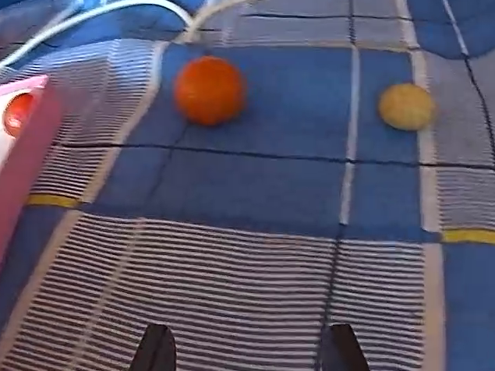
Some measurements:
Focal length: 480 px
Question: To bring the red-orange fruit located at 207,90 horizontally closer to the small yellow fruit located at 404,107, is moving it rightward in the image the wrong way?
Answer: no

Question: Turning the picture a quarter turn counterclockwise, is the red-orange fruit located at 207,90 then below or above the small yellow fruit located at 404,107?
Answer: below

